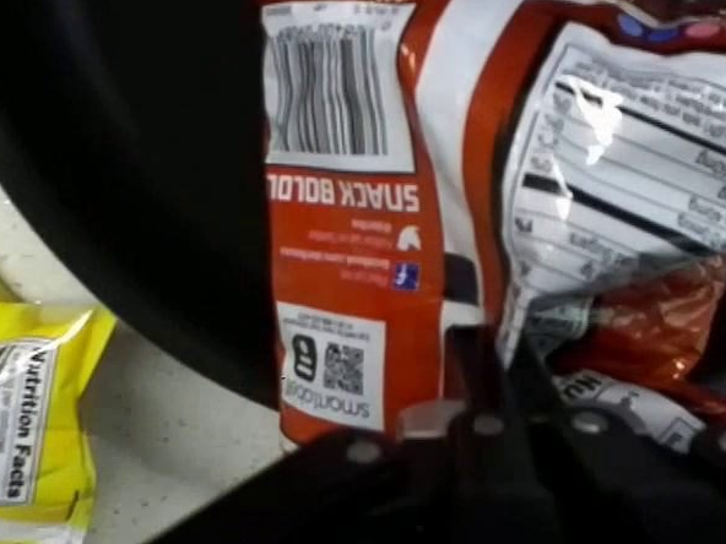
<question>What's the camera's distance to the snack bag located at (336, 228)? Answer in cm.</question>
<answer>16.7 centimetres</answer>
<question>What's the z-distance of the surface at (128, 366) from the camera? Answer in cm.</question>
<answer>30.4 centimetres</answer>
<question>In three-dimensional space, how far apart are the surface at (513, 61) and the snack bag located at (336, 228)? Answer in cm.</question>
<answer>4.5 centimetres</answer>
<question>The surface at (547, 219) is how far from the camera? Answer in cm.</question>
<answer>14.5 centimetres</answer>
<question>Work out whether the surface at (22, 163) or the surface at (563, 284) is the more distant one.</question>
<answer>the surface at (22, 163)</answer>
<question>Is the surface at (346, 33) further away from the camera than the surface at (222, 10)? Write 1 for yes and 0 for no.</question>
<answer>0</answer>
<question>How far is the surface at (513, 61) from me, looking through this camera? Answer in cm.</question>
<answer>14.3 centimetres</answer>
